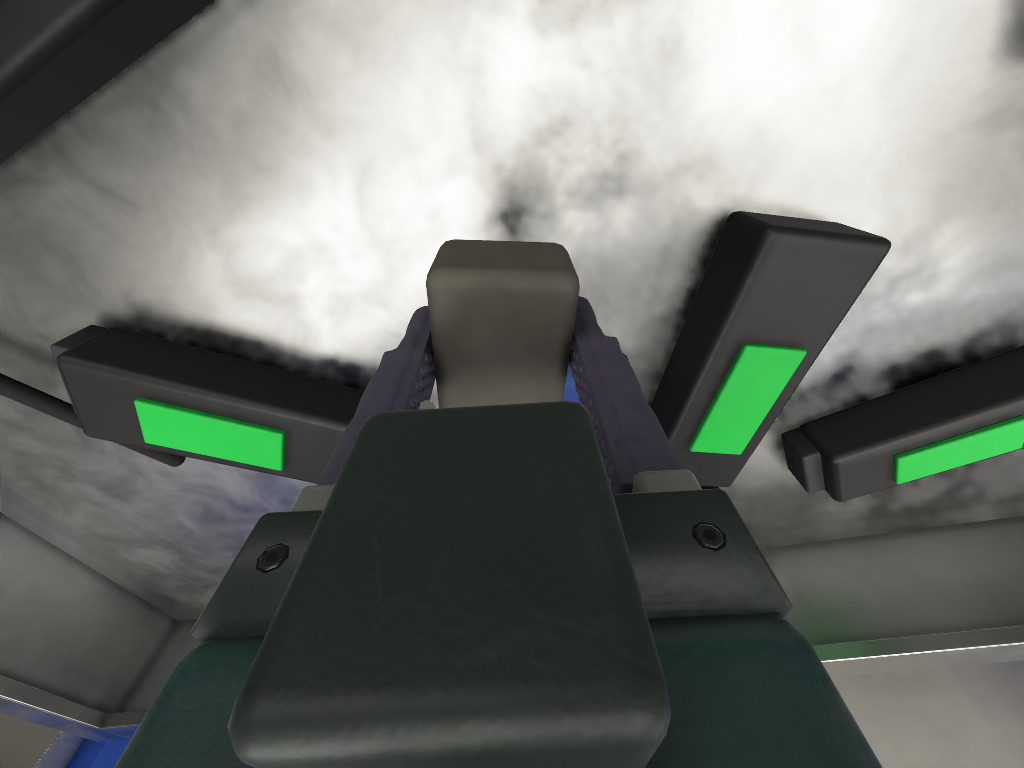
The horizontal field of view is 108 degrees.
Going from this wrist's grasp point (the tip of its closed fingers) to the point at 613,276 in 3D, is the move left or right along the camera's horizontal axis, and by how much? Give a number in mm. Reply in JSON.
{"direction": "right", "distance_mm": 79}

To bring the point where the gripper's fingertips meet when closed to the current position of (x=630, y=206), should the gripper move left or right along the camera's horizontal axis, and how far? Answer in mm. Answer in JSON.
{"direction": "right", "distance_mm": 83}

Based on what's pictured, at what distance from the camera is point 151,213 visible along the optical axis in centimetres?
24.6

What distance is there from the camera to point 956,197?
0.814 ft

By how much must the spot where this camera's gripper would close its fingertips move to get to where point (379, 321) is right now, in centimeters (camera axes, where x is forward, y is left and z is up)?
(12.7, 9.9, 2.0)

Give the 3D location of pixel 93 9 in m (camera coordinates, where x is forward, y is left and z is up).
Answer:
(0.156, 0.174, 0.156)

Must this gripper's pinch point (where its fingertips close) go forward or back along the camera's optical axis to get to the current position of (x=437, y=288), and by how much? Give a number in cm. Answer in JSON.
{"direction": "back", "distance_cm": 4.9}

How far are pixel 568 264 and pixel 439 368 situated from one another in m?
0.057

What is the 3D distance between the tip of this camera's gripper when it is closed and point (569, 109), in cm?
14.5

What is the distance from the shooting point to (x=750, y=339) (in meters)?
0.251

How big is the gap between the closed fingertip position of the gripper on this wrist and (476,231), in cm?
11.8

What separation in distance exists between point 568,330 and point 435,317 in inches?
1.75

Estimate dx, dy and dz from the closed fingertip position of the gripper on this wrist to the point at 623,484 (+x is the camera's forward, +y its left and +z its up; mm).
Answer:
(-86, -28, -50)

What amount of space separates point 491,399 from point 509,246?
0.185 ft

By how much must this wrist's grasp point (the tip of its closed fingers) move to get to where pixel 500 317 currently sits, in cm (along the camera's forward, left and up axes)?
(-4.4, -0.1, -0.7)

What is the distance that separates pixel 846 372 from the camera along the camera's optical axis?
0.329 metres

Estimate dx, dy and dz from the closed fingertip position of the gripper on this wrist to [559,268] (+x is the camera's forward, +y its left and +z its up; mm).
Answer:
(-47, -19, 8)

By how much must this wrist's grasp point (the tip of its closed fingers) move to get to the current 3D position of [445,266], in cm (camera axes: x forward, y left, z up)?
(-4.9, 1.6, 0.8)

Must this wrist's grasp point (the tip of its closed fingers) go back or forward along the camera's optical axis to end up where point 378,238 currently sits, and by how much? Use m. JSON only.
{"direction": "forward", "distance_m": 0.091}

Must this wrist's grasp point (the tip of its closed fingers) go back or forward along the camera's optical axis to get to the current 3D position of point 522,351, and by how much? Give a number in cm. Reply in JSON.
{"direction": "back", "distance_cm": 3.6}
